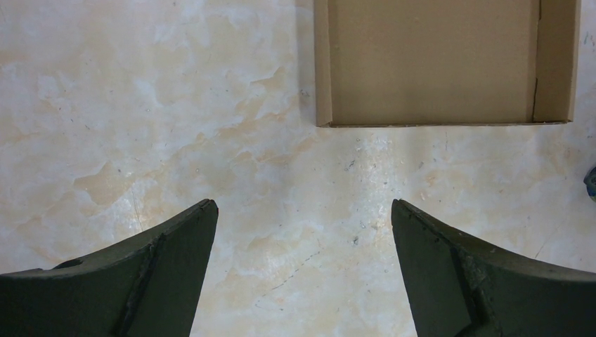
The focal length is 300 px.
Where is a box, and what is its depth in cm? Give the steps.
Location: (425, 61)
Endpoints: (315, 63), (576, 63)
Apparent size = 576 − 315 = 261 px
Physical size ≈ 20.3 cm
Depth = focal length × physical size ÷ apparent size = 300 × 20.3 ÷ 261 = 23.3 cm
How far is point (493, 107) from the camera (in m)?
0.26
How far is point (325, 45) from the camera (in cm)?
21.4
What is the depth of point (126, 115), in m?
0.22
